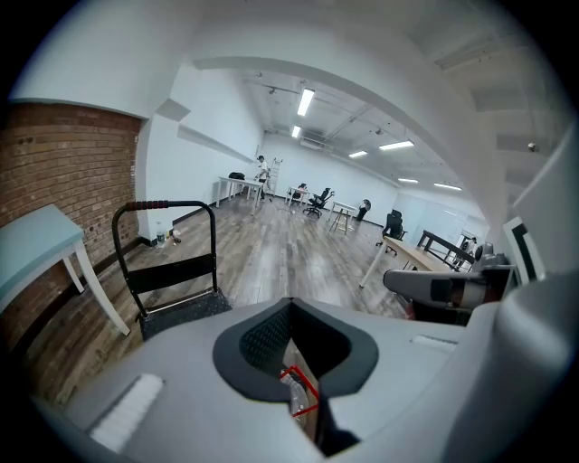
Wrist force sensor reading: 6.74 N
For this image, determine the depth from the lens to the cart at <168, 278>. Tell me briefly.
It's about 55 centimeters away.
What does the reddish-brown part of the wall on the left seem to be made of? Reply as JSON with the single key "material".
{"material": "brick"}
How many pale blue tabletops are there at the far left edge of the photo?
Just one
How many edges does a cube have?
A cube has twelve edges.
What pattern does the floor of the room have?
The floor has a wood-grain plank pattern in greyish-brown tones.
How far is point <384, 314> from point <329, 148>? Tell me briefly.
637 centimeters
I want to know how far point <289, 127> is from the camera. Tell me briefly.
Roughly 494 centimeters.
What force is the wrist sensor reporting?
6.74 N
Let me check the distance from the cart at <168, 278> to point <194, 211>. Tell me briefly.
They're about 215 centimeters apart.
